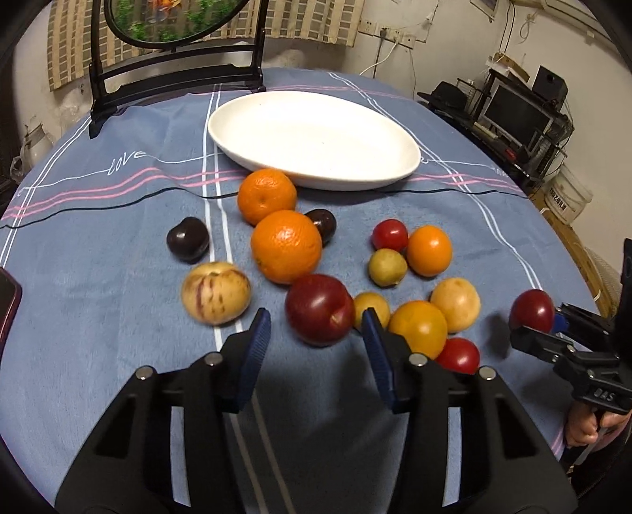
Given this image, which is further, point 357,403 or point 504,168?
point 504,168

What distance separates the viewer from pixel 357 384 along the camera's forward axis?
4.76 inches

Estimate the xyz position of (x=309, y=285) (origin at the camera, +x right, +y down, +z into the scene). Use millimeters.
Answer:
(-3, 18, 123)

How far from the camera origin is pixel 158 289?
13.5 centimetres

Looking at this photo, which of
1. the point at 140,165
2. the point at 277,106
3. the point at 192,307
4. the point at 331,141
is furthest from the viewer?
the point at 277,106

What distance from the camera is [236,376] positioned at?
0.225 ft

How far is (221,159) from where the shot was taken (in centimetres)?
23.1

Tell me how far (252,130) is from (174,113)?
17.0 cm

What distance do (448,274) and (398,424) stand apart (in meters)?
0.130

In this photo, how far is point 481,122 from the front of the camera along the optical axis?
3.733ft

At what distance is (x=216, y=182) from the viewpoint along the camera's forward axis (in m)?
0.207

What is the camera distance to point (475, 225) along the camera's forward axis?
234 millimetres

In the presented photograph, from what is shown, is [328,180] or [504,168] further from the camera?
[504,168]

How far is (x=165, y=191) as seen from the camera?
18.0 cm

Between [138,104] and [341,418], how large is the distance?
60.4cm

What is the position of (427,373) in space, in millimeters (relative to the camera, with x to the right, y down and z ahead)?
(36, 40, 66)

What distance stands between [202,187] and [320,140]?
156 mm
